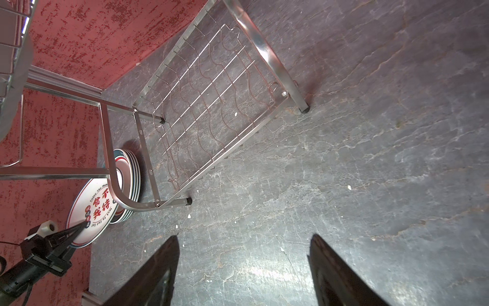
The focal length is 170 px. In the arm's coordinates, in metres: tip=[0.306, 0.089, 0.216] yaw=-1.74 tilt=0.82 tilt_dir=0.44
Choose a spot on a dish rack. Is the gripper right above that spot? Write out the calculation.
Dish rack: at (221, 85)
Where the gripper would land: (311, 207)
Error right in the image ≈ -0.175 m
Error up in the image ≈ 0.237 m
Image right, in the arm's axes = (cos(yaw), sin(yaw)) = (cos(-1.74), sin(-1.74)) = (-0.168, -0.986)
Image up, in the arm's axes = (-sin(yaw), cos(yaw)) = (0.986, -0.168)
Move = error right * image right + error up * image up = -0.175 * (-0.168, -0.986) + 0.237 * (0.986, -0.168) = (0.263, 0.133) m
New position = tip + move = (0.306, 0.089) + (0.263, 0.133) = (0.569, 0.222) m
Length of the move = sqrt(0.263^2 + 0.133^2) = 0.295 m
Lined up (within 0.02 m)? 0.295 >= 0.02, so no
